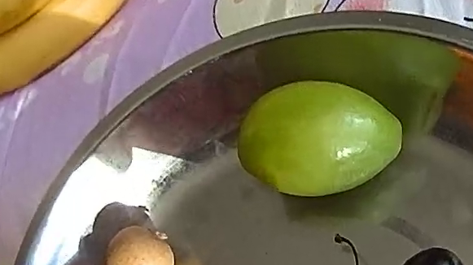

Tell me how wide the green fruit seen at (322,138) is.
approx. 1.5 in
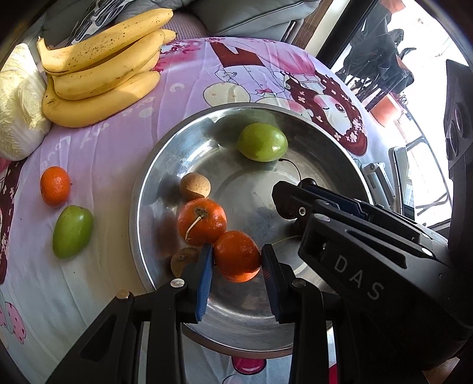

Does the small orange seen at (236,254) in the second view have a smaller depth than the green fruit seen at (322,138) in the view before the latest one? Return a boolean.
true
